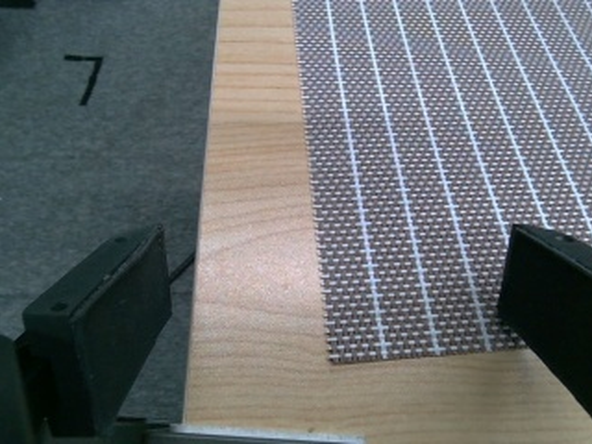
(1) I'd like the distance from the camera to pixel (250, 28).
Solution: Around 14.3 cm.
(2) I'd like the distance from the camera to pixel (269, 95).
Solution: Around 12.9 cm.
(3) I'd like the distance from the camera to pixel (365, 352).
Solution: Around 9.5 cm.
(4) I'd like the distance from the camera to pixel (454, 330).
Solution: Around 9.7 cm.
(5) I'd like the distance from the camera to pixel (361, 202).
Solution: Around 11.2 cm.
